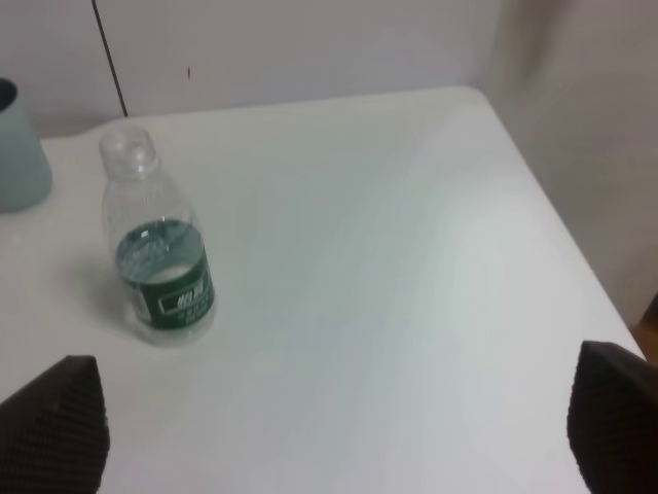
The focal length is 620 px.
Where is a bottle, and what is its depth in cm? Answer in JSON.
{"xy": [149, 220], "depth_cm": 34.8}
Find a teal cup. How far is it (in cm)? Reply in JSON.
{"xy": [26, 177], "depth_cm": 48.9}
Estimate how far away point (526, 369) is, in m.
0.410
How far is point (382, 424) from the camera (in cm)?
37.5
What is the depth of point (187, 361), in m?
0.400
